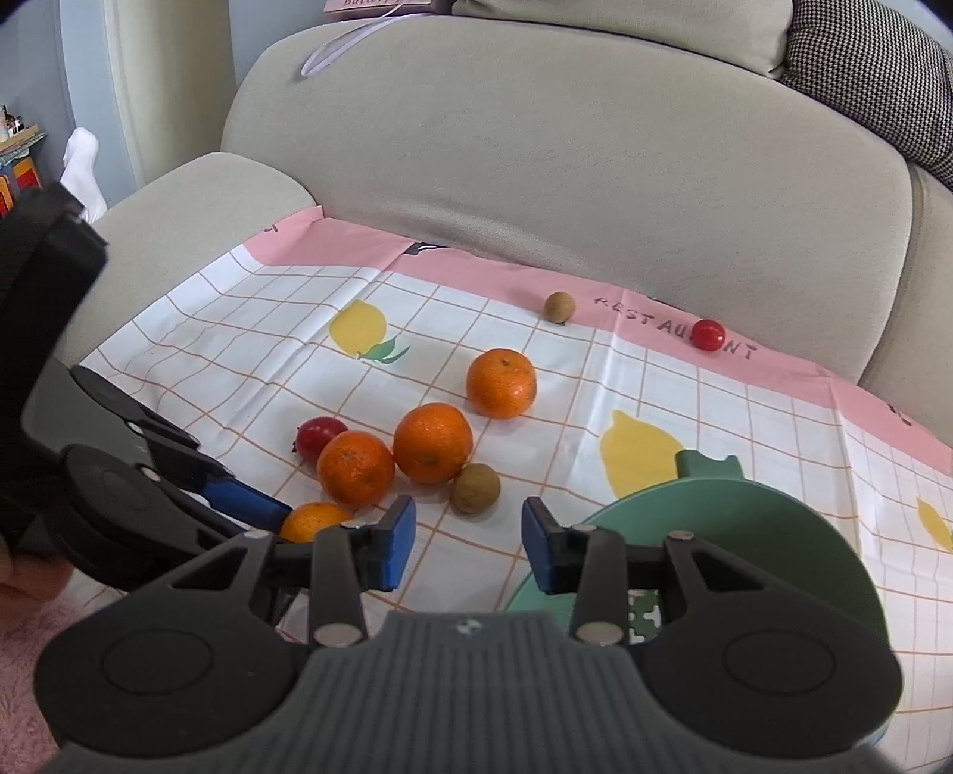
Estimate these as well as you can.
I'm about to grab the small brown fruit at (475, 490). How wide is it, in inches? 1.2 in
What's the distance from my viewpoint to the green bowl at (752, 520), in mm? 176 mm
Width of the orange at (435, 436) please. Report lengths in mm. 44 mm
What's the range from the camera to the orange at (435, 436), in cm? 24.1 cm
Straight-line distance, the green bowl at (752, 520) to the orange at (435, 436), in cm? 17.0 cm
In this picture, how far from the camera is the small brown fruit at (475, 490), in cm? 24.1 cm
